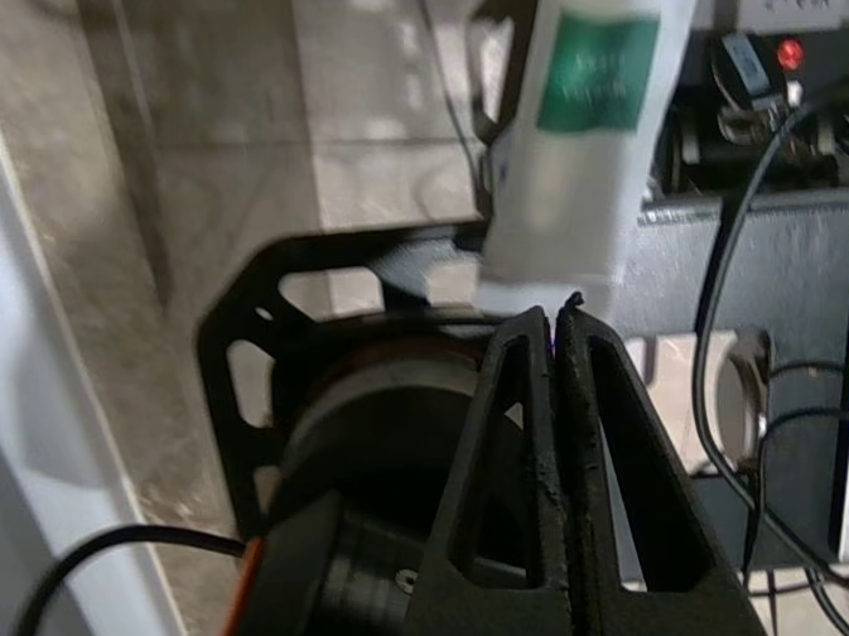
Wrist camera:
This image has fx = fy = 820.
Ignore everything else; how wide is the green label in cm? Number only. 2.4
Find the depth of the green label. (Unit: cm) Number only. 19.5
